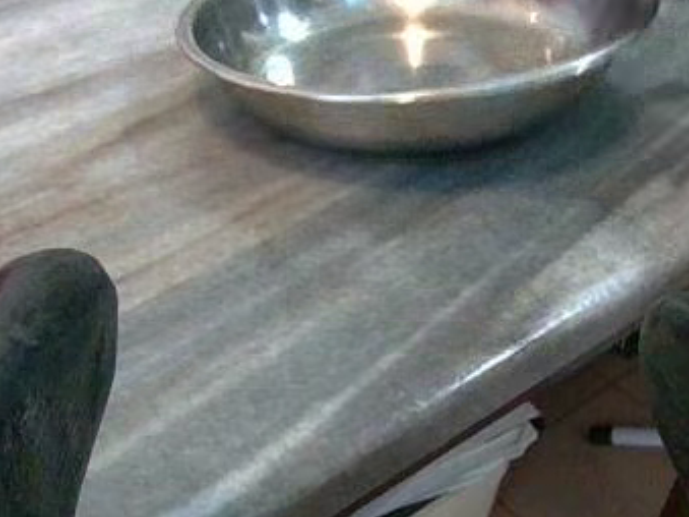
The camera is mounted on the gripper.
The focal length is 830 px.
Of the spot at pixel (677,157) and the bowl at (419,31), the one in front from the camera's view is the spot at pixel (677,157).
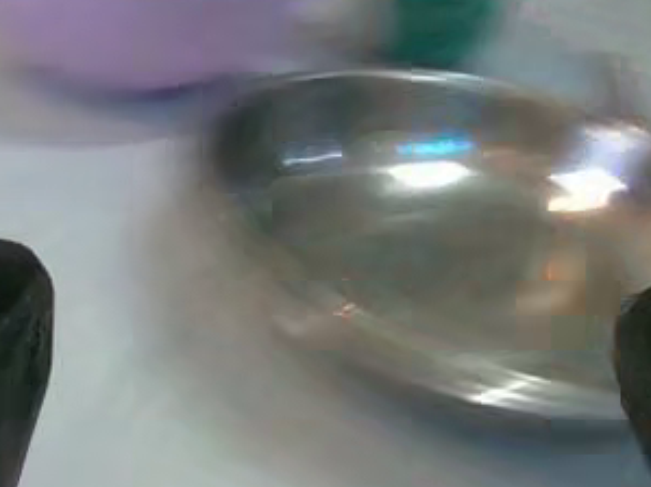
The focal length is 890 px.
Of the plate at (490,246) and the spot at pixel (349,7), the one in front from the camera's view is the plate at (490,246).
